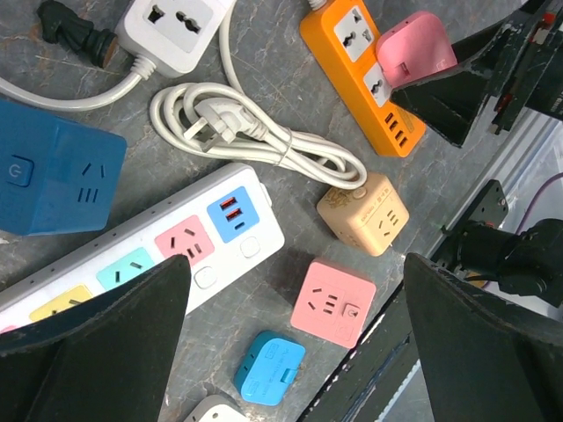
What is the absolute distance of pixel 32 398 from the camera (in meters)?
0.06

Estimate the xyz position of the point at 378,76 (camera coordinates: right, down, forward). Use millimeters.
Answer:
(88, -121, 338)

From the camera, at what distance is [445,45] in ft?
1.10

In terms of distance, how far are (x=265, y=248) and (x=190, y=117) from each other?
116mm

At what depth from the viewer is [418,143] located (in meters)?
0.42

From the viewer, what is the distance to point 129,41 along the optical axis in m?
0.24

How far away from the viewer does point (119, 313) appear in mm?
91

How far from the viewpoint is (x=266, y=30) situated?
12.09 inches

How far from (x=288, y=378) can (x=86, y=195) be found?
0.863ft

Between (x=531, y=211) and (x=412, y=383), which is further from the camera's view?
(x=531, y=211)

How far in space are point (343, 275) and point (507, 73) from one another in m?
0.19

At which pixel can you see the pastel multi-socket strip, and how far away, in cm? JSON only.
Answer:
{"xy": [185, 242], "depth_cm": 27.5}

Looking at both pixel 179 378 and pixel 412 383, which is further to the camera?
pixel 412 383

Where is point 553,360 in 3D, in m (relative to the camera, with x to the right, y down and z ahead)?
(0.044, 0.024, 0.058)

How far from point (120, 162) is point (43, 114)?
57 mm

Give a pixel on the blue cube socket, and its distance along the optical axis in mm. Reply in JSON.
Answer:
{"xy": [12, 170], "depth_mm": 180}

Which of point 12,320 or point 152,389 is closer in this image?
point 152,389

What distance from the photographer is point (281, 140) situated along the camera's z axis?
1.012 ft

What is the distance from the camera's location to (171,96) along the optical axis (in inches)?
10.46
